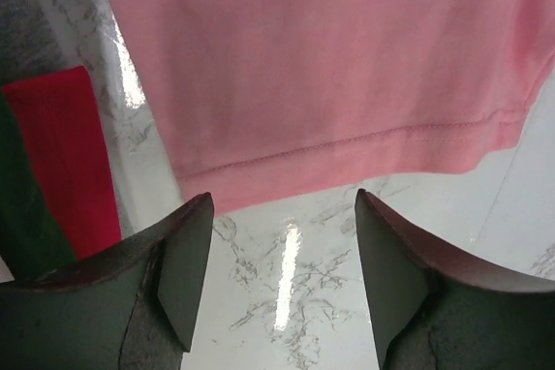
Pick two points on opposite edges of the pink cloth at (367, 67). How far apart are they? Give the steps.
Physical size: about 17.8 cm
Opposite edges: (137, 67), (551, 67)
Size in the image = 551 - 137 = 414 px
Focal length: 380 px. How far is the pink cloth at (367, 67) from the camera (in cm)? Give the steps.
Distance = focal length * physical size / size in the image = 380 * 17.8 / 414 = 16.3 cm
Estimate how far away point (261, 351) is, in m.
0.238
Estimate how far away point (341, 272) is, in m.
0.214
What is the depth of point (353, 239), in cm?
20.3
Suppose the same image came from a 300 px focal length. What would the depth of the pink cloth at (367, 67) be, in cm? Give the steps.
Distance = focal length * physical size / size in the image = 300 * 17.8 / 414 = 12.9 cm
